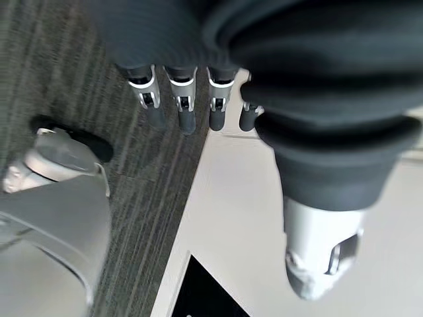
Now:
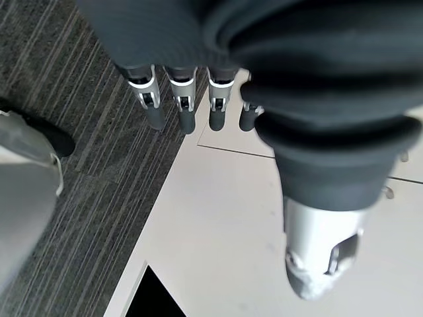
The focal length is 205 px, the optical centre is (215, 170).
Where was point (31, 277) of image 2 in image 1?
hidden
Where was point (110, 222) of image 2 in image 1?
[152, 218]
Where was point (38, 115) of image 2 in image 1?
[78, 127]
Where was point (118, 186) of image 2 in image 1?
[155, 184]
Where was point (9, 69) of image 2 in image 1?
[46, 88]
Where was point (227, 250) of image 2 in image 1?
[268, 237]
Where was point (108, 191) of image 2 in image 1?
[147, 189]
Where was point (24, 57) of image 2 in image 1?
[57, 74]
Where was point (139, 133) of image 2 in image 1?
[167, 131]
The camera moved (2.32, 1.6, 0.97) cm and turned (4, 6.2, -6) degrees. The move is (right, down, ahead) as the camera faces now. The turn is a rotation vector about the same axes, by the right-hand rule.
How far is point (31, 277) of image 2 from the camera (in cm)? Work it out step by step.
Same point in image 1: hidden, so can't triangulate
Depth by eye ~ 55.2 cm
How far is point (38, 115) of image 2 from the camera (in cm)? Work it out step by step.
Same point in image 1: (78, 127)
Lens distortion: small
With the camera's turn undone = (78, 127) rotated by (-4, -6.2, 6) degrees = (51, 123)
Parallax in x = 51 - 38 = 13 px
Pixels from centre = 51 - 215 = -164 px
Depth = (focal length * move right - pixels from centre * move ahead) / parallax = (205 * 2.32 - (-164) * 0.97) / 13 = (475.6 - (-159.08)) / 13 = 634.68 / 13 = 48.8 cm
